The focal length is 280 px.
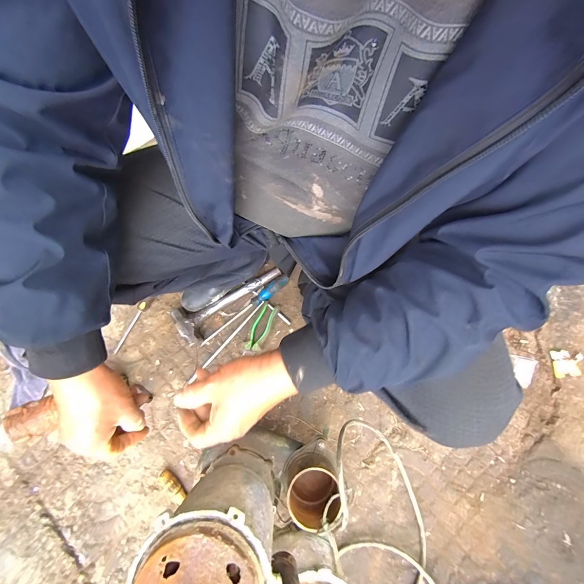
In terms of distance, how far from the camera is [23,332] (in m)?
0.255

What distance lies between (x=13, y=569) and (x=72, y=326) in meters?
0.804

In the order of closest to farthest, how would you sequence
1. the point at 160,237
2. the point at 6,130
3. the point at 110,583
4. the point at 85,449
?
1. the point at 6,130
2. the point at 85,449
3. the point at 160,237
4. the point at 110,583

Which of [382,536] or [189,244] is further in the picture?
[382,536]

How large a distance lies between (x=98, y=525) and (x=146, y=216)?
29.10 inches

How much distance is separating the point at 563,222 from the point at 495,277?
0.058 metres

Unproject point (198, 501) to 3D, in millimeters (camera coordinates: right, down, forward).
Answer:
(-126, 282, 381)

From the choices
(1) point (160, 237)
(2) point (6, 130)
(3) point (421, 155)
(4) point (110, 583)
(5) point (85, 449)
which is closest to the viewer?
(3) point (421, 155)

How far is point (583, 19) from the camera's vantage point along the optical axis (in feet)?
0.387

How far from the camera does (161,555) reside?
314 mm

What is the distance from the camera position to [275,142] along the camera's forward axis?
0.847ft

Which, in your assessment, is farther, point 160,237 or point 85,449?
point 160,237

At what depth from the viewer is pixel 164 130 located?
0.201m

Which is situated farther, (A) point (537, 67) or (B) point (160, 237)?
(B) point (160, 237)

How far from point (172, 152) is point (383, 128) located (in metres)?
0.160

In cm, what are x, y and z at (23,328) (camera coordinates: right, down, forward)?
(-24.2, 3.3, 25.4)

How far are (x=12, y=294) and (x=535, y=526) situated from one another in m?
1.055

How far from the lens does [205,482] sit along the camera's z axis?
43.8 cm

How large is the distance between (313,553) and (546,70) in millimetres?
640

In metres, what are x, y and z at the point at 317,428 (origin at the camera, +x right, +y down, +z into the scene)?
(0.061, 0.332, 0.691)

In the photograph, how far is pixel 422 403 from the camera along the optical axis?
0.310 meters

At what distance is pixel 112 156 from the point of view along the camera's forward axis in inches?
10.78

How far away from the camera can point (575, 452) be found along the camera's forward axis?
692 mm
